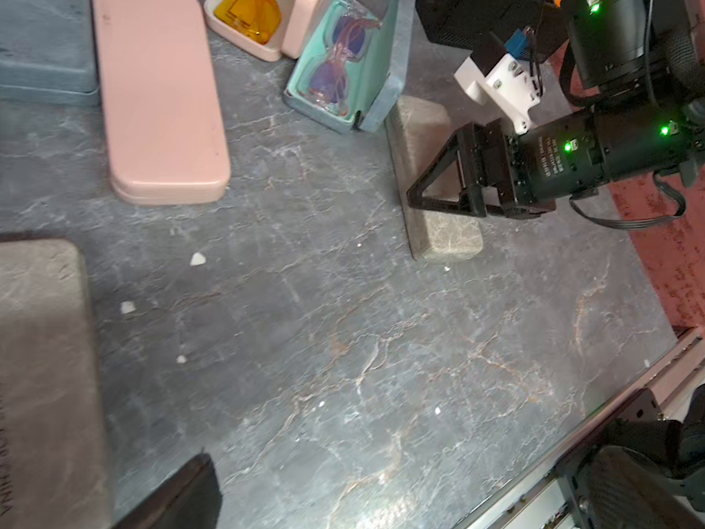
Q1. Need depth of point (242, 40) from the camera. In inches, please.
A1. 13.7

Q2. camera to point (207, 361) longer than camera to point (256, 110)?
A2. nope

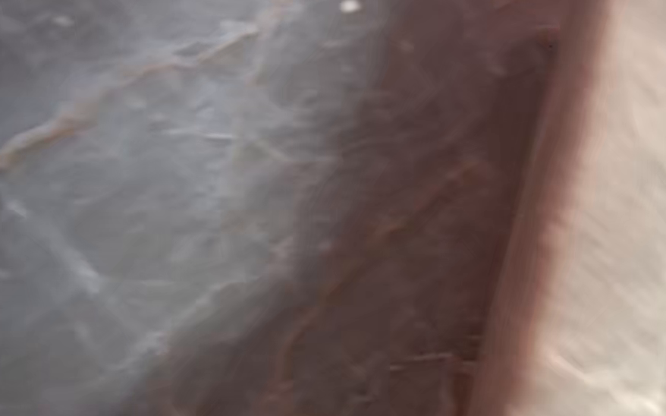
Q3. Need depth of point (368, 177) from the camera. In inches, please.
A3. 4.5

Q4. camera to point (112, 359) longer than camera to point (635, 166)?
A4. yep

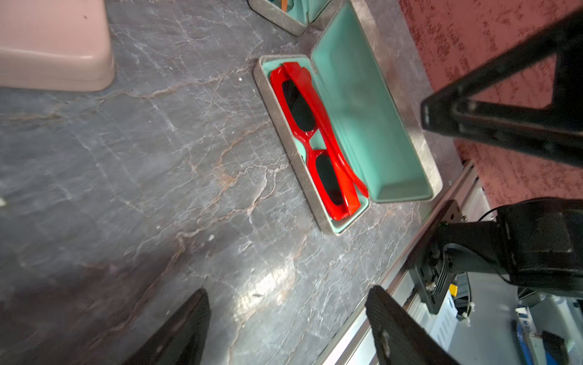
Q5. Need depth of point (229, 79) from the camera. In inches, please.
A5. 6.8

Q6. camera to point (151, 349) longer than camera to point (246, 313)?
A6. nope

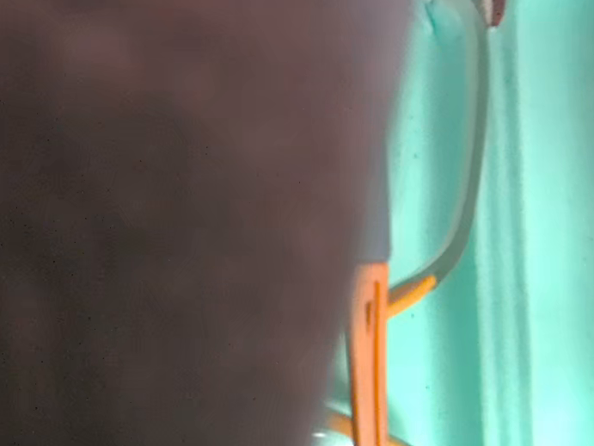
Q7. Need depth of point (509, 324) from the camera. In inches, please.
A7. 4.9

